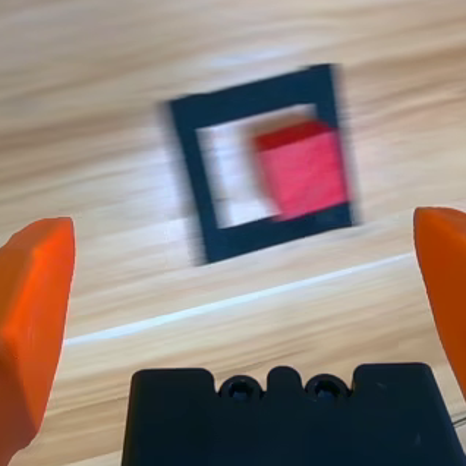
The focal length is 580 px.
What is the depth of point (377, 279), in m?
0.372
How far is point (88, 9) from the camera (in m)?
0.302
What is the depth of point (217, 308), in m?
0.364
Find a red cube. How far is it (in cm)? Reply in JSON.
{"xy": [301, 154], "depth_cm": 29.9}
